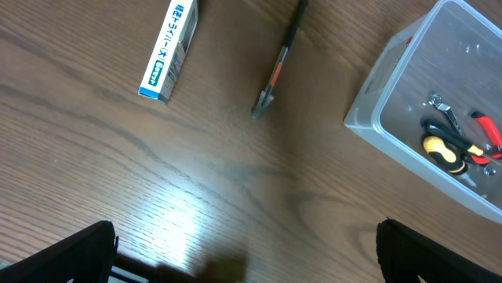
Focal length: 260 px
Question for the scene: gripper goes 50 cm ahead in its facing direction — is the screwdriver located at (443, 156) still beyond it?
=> no
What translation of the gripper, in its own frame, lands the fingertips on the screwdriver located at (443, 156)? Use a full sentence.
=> Measured from the fingertips in the gripper's own frame, the screwdriver located at (443, 156) lies 29.3 cm right, 11.7 cm down and 26.8 cm forward.
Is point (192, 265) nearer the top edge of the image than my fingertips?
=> No.
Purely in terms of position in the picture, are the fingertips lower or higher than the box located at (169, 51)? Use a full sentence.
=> In the picture, the fingertips appear lower than the box located at (169, 51).
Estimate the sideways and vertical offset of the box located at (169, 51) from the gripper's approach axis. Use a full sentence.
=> To center the box located at (169, 51) on the tool axis, the gripper moves 8.9 cm left and 3.9 cm up.
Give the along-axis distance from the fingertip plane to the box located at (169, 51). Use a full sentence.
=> The axial distance from the jaws to the box located at (169, 51) is 21.6 cm.
